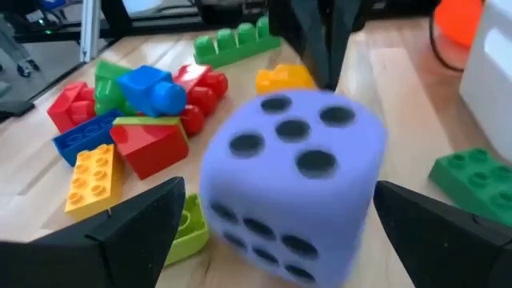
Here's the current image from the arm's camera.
To grab the yellow brick seen at (97, 181), should the gripper move toward the left or right side of the image?
(A) left
(B) right
Answer: A
Was the camera aimed too far right to have the yellow brick seen at (97, 181) centred?
(A) no
(B) yes
Answer: B
In a top-to-bottom list of what's in the photo, would the green brick seen at (257, 41) be placed ahead of the yellow brick seen at (97, 181)?
(A) yes
(B) no
Answer: A
If a ripple spread out evenly in all directions from the camera, which object would it pass second, the purple die seen at (292, 160) or the green brick seen at (257, 41)?
(A) the purple die
(B) the green brick
Answer: B
